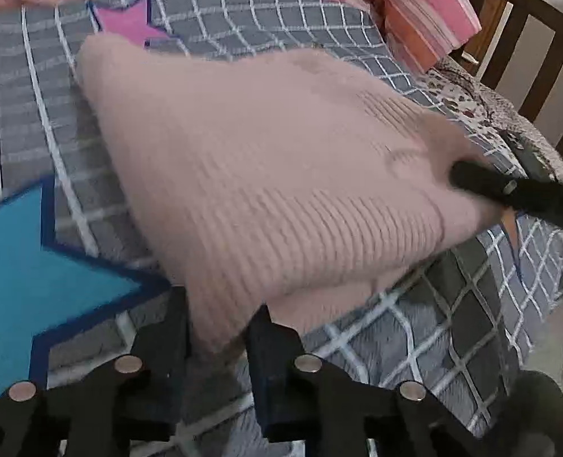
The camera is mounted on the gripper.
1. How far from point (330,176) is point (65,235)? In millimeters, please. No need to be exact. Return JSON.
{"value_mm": 127}
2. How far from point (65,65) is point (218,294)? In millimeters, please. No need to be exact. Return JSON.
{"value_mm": 318}
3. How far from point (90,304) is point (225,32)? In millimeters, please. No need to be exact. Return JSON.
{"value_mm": 381}
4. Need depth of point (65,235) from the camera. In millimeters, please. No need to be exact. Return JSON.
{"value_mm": 146}
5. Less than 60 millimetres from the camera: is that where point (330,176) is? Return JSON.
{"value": false}
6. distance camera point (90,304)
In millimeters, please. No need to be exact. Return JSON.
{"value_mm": 127}
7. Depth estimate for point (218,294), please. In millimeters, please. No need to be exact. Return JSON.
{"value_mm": 98}
